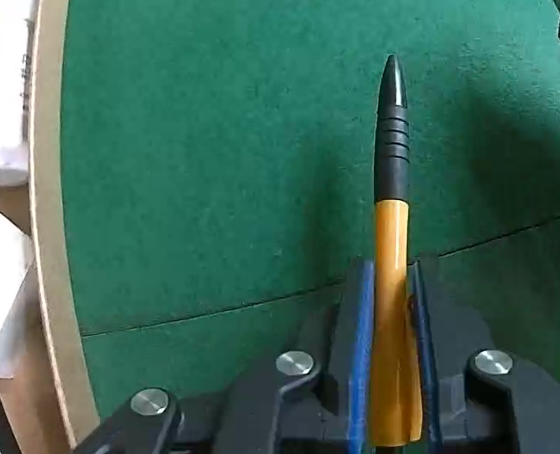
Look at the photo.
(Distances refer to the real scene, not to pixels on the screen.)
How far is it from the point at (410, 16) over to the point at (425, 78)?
3.3 cm

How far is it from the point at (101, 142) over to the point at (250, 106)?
5.9 cm

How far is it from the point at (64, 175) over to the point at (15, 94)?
3.7 cm

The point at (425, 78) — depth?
16.9 cm

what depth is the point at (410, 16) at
17.9 cm

